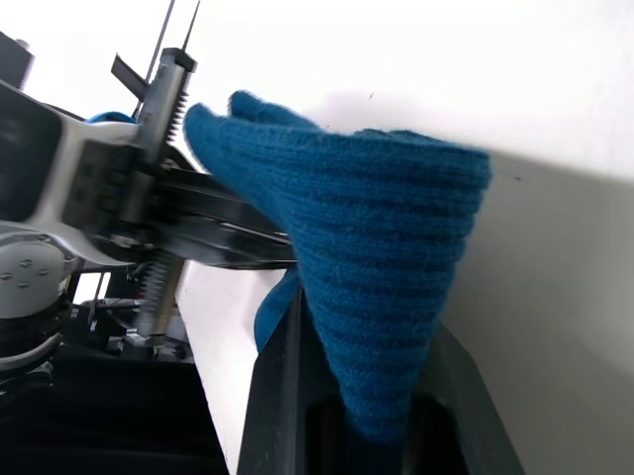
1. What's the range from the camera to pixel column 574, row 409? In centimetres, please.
7.9 cm
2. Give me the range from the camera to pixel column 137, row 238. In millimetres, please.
157 mm
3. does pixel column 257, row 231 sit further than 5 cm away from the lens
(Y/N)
Y
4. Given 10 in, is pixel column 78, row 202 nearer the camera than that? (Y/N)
Y
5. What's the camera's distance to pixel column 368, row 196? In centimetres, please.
5.4 cm
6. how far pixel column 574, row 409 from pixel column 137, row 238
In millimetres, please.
151 mm
